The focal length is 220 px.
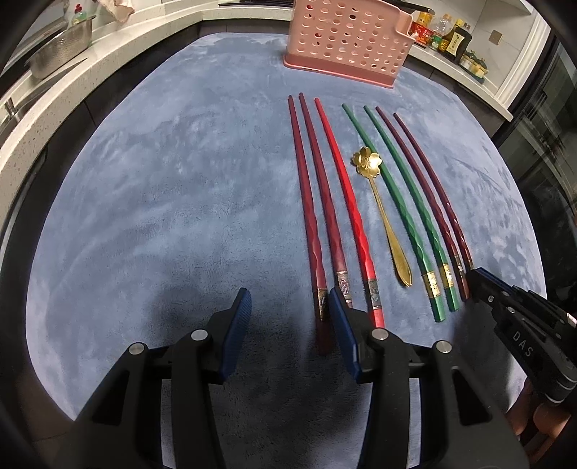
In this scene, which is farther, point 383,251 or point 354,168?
point 354,168

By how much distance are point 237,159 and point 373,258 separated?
0.127m

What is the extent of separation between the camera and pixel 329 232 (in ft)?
0.486

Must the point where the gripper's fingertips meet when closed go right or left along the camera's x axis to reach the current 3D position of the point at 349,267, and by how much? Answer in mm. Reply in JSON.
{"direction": "right", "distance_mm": 40}

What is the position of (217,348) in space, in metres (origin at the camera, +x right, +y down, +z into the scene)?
(-0.025, 0.040, 0.067)

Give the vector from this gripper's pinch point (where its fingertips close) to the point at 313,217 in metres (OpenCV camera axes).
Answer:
(0.017, -0.046, 0.021)

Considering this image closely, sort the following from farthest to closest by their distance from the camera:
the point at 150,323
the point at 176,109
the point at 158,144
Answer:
the point at 176,109, the point at 158,144, the point at 150,323

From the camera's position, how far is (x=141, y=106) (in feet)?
0.625

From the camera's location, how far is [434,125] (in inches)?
10.00

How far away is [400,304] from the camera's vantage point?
0.439 feet

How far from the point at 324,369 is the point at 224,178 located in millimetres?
147

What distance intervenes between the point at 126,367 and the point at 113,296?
0.284 ft

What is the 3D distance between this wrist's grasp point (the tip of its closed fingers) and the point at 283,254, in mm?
24

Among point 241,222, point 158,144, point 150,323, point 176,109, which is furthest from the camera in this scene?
point 176,109

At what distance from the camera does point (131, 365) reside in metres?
0.050

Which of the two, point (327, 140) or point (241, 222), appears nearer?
point (241, 222)

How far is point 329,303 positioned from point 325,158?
0.120m

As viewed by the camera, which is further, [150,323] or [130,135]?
[130,135]

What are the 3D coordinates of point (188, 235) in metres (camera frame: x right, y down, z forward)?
(-0.066, 0.001, 0.135)

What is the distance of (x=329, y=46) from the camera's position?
225 mm

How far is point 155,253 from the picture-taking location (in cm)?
12.7

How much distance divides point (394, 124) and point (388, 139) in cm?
4.6

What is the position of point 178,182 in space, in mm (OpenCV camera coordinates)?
(-84, -40, 151)

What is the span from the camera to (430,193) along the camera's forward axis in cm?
18.0

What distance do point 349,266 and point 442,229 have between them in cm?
10.4

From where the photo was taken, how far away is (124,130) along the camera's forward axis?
17.2 cm

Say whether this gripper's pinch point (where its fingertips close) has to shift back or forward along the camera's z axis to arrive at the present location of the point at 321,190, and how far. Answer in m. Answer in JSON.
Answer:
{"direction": "forward", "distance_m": 0.033}
